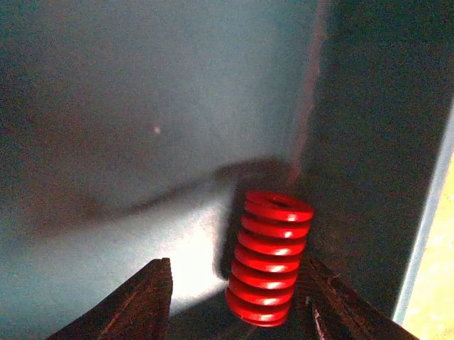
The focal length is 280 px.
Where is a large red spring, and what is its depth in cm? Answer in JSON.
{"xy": [274, 219], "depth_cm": 11.1}
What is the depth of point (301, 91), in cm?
12.8
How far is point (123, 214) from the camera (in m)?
0.118
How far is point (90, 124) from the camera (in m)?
0.108
